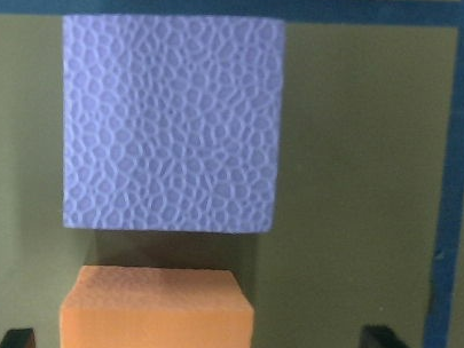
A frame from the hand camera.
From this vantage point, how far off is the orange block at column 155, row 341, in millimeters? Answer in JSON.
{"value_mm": 161}

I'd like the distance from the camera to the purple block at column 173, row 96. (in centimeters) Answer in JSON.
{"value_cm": 14.6}

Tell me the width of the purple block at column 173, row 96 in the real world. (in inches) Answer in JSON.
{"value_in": 2.3}

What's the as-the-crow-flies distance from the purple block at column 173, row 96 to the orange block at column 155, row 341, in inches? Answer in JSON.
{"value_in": 2.8}

